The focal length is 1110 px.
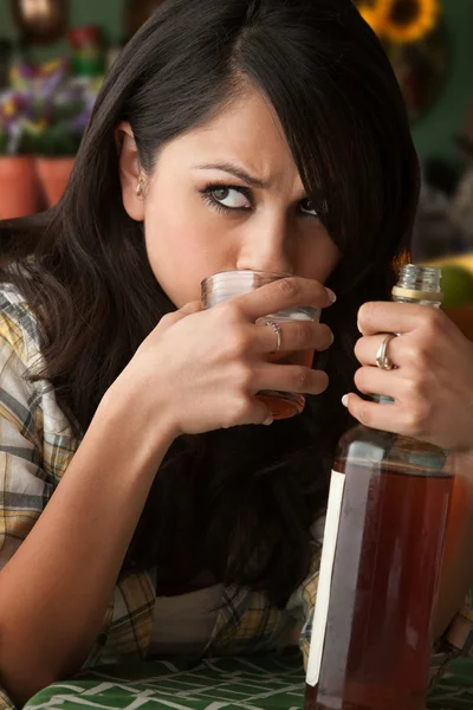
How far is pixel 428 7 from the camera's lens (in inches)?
192

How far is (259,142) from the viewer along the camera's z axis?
117 cm

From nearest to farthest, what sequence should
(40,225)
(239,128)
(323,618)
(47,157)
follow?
(323,618), (239,128), (40,225), (47,157)

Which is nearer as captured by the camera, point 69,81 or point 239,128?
point 239,128

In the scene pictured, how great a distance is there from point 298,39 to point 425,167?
4212 mm

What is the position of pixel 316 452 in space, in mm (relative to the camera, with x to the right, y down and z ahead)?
(106, 130, 1472)

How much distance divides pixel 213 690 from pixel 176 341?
342 mm

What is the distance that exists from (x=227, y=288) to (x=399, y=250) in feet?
1.52

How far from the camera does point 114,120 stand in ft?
4.38

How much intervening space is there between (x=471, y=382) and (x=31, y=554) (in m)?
0.45

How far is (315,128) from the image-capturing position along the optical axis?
120cm

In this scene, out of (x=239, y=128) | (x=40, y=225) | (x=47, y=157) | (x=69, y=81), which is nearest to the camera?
(x=239, y=128)

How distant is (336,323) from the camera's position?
4.93 ft

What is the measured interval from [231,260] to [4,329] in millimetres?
286

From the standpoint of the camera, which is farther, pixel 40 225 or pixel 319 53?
pixel 40 225

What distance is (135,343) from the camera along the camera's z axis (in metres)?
1.37

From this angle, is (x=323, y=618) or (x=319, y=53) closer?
(x=323, y=618)

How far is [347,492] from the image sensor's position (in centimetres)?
91

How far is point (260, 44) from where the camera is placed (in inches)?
49.0

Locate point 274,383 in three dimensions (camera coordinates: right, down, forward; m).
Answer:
(0.04, 0.03, 1.03)

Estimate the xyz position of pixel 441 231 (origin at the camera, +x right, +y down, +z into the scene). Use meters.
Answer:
(0.85, -0.51, 4.60)

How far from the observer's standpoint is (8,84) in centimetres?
495

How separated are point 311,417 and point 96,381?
0.33 metres
